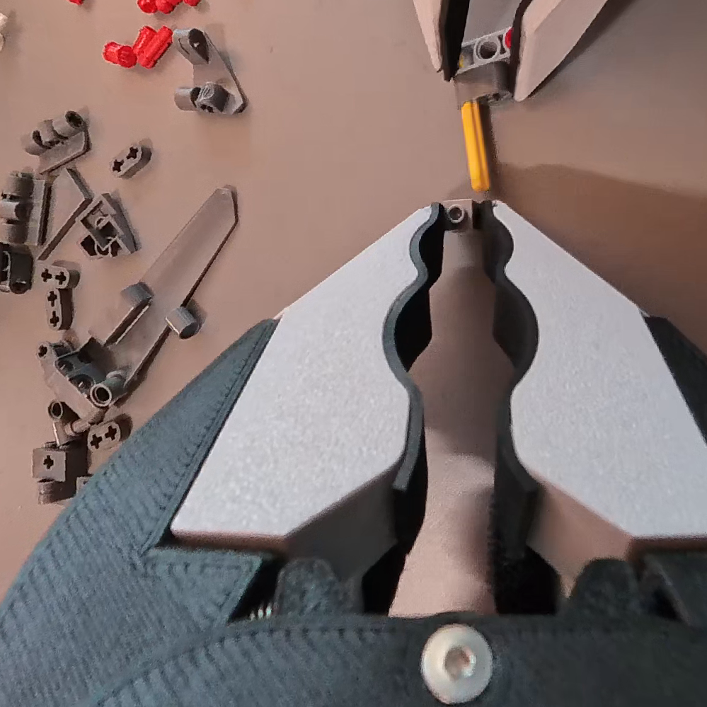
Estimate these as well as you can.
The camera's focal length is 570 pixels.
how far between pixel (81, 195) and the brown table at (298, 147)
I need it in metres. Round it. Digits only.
0.09
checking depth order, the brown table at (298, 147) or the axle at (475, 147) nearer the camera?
axle
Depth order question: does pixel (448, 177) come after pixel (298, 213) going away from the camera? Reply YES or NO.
NO
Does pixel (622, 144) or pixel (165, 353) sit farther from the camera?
pixel (165, 353)
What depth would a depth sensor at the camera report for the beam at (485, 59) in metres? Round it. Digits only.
0.14
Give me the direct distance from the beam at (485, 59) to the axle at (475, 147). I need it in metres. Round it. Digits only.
0.02
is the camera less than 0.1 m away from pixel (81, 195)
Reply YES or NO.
NO
